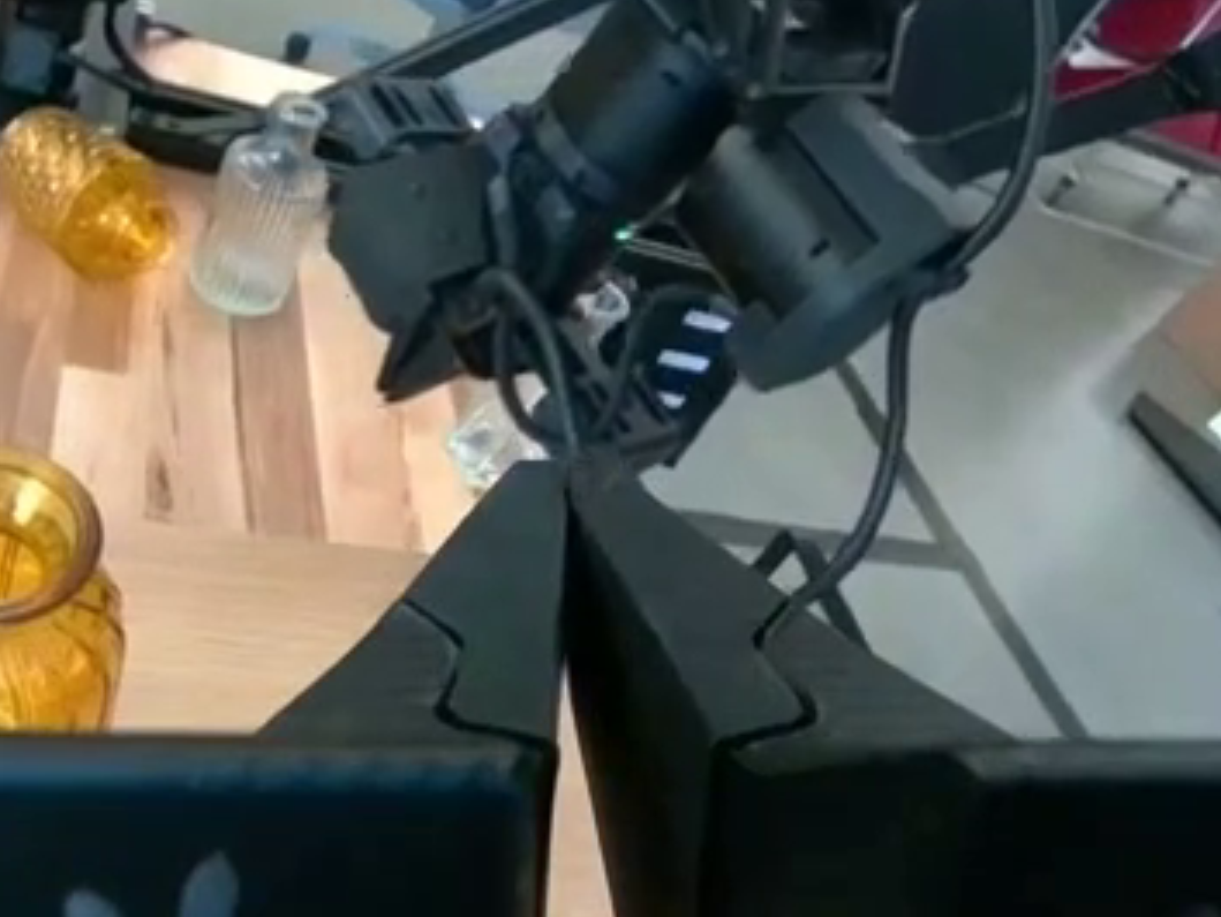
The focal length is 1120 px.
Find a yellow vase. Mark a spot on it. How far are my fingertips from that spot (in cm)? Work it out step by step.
Where the fingertips would meet: pixel (571, 513), depth ~ 11.0 cm
Yellow vase: pixel (81, 181), depth ~ 60.8 cm
Ahead = object depth - fingertip depth = 60.8 - 11.0 = 49.8 cm
Right of the fingertips ~ -22.0 cm
Down from the fingertips ~ -9.3 cm
Straight-line distance = sqrt(ahead**2 + right**2 + down**2) = sqrt(49.8**2 + (-22.0)**2 + (-9.3)**2) = 55.2 cm
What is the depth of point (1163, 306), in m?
3.98
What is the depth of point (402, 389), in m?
0.47
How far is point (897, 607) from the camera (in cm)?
208.5
